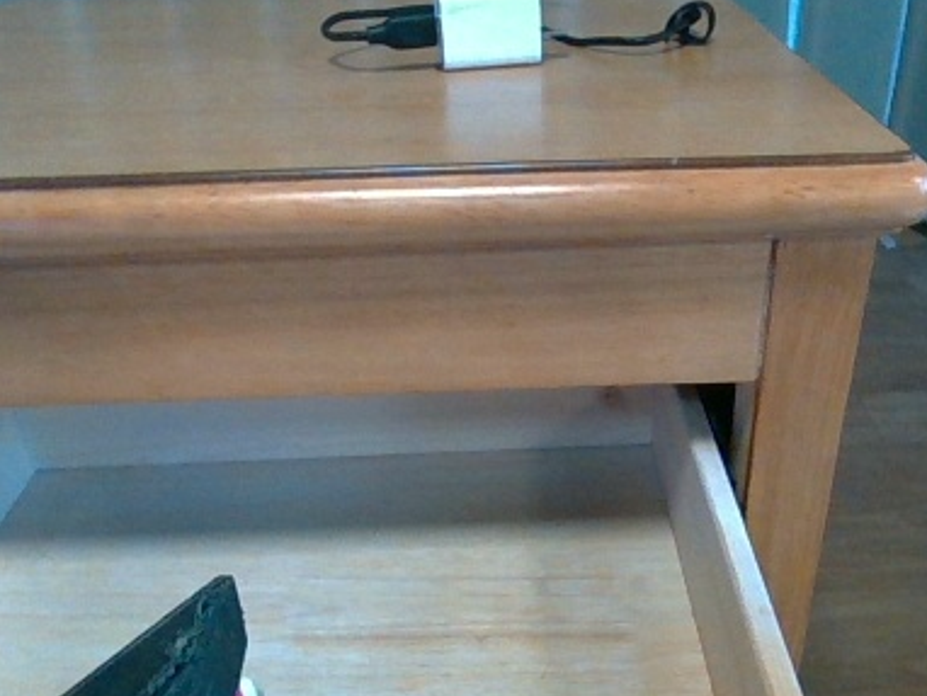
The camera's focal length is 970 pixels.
What is the depth gap between the gripper fingertips and the drawer at pixel (462, 556), along the approach direction only? In inches, please.
10.9
Figure out whether the drawer at pixel (462, 556) lies left or right of the hand.
left
